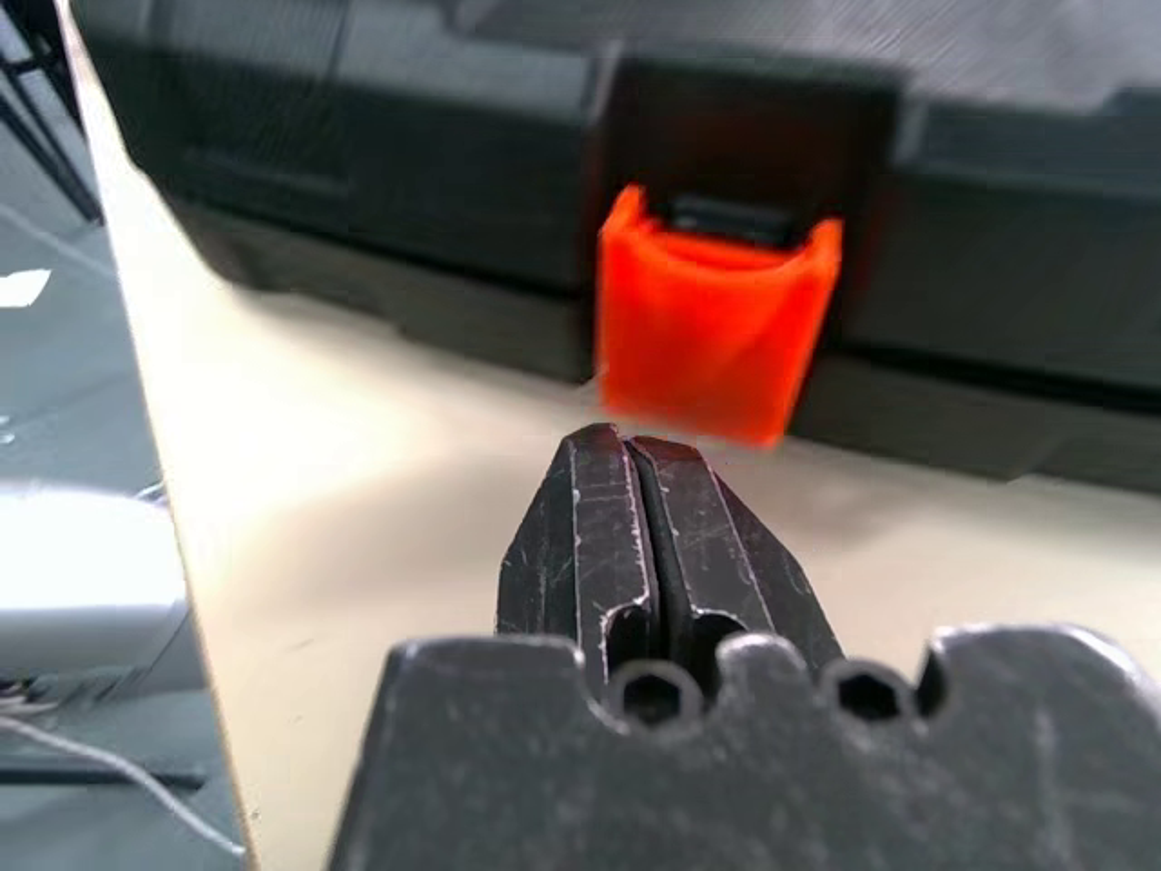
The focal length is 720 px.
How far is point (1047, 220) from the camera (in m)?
0.087
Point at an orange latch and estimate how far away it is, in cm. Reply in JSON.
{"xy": [719, 309], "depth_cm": 9.0}
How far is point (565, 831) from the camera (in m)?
0.042
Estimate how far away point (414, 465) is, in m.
0.128
